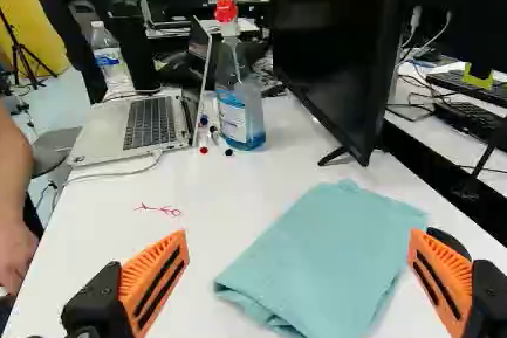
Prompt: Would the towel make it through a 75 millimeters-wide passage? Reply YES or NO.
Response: NO

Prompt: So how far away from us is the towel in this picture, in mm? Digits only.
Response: 344

